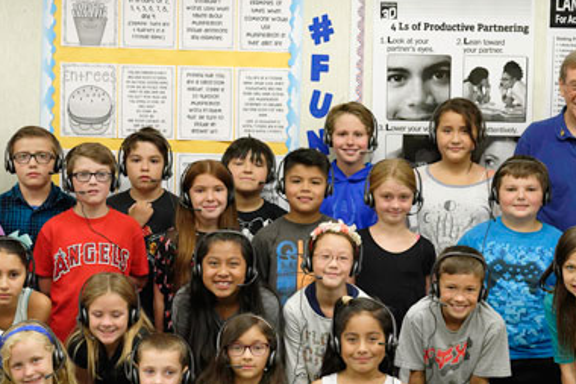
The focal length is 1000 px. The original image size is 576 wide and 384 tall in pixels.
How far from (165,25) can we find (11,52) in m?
0.68

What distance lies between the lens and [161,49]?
14.4 feet

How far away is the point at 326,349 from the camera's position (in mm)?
3261

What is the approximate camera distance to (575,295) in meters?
3.38

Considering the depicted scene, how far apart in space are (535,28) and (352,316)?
1.89 metres

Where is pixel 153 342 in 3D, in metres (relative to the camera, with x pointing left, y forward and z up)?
(0.42, 3.14, -0.47)

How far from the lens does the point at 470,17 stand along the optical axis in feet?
14.3

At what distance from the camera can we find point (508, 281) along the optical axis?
3667mm

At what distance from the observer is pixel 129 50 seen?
14.4 ft

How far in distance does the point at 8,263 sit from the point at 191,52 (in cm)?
144

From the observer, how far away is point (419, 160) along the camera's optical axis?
436 cm

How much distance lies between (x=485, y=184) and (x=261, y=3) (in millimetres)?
1255

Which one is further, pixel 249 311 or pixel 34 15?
pixel 34 15

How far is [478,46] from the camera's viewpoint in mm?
4360

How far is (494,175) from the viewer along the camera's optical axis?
382cm

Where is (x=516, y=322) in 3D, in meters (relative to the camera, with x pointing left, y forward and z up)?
(-0.85, 3.67, -0.48)

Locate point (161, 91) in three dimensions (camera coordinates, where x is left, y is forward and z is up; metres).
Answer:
(0.55, 4.39, 0.43)

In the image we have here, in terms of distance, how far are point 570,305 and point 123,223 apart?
163 cm

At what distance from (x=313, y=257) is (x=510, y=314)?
0.83 m

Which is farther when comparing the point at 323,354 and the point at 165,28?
the point at 165,28

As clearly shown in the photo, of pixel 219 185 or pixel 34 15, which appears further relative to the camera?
pixel 34 15
